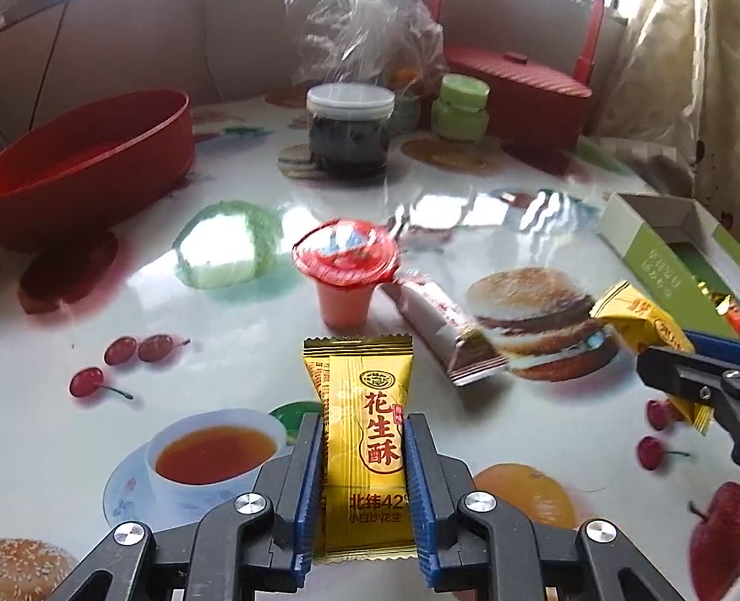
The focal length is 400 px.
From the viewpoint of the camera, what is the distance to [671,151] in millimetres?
545

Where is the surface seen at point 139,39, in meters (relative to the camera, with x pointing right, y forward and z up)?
(-0.290, 0.372, 0.342)

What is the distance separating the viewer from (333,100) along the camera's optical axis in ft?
0.918

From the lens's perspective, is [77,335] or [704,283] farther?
[704,283]

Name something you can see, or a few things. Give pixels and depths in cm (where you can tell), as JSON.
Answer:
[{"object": "red-lidded jelly cup", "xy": [346, 273], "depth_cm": 17.0}, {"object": "dark jar", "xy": [350, 136], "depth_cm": 29.5}, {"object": "clear plastic bag", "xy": [363, 12]}, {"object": "green jar", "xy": [461, 106], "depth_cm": 35.1}, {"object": "red oval tub", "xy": [89, 162]}, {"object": "yellow peanut-candy packet", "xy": [363, 429], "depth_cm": 11.1}]

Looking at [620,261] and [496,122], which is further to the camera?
[496,122]

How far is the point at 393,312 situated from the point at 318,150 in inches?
6.76

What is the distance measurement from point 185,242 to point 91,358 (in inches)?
3.92

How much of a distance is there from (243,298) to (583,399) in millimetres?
186

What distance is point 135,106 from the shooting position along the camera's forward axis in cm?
34.0

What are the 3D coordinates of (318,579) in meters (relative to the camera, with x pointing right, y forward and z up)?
(-0.018, 0.117, -0.099)

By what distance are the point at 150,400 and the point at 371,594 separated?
12.7 cm

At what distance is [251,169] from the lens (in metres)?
0.311

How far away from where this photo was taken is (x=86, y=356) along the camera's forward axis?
0.565 ft

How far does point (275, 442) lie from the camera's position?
15.4 centimetres

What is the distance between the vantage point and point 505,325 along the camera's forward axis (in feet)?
0.689

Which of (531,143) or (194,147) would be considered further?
(531,143)

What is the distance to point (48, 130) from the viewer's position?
0.298 m
